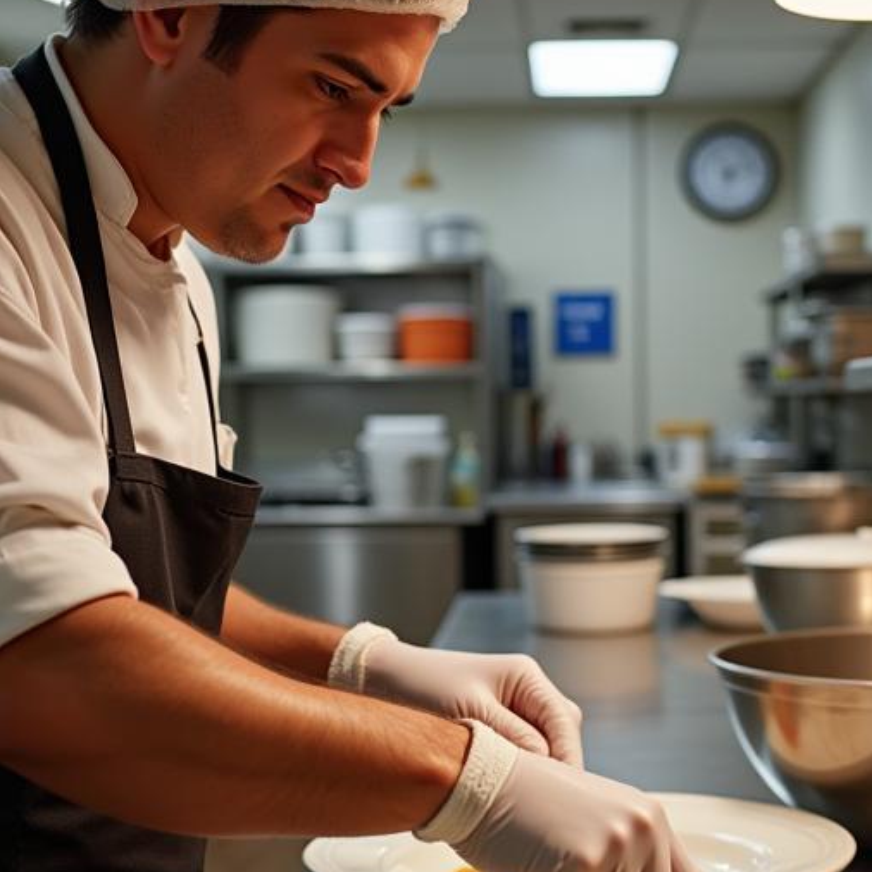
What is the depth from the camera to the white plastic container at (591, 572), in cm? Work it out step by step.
Edges: (516, 566), (667, 566)
True size parallel to the image plane ≈ 29.4 cm
Size in pixels = 667 - 516 = 151 px
Focal length ≈ 1620 px
Depth = focal length · true size / size in pixels = 1620 · 29.4 / 151 = 315.4 cm
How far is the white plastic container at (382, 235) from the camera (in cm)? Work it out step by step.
Edges: (351, 234), (422, 234)
True size parallel to the image plane ≈ 30.5 cm
Size in pixels = 422 - 351 = 71 px
Depth = focal length · true size / size in pixels = 1620 · 30.5 / 71 = 695.9 cm
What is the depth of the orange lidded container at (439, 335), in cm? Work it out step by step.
Edges: (395, 335), (474, 335)
True size parallel to the image plane ≈ 33.9 cm
Size in pixels = 474 - 395 = 79 px
Depth = focal length · true size / size in pixels = 1620 · 33.9 / 79 = 695.2 cm
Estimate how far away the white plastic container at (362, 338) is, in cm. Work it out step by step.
Edges: (336, 338), (394, 338)
True size parallel to the image plane ≈ 25.2 cm
Size in pixels = 394 - 336 = 58 px
Depth = focal length · true size / size in pixels = 1620 · 25.2 / 58 = 703.9 cm
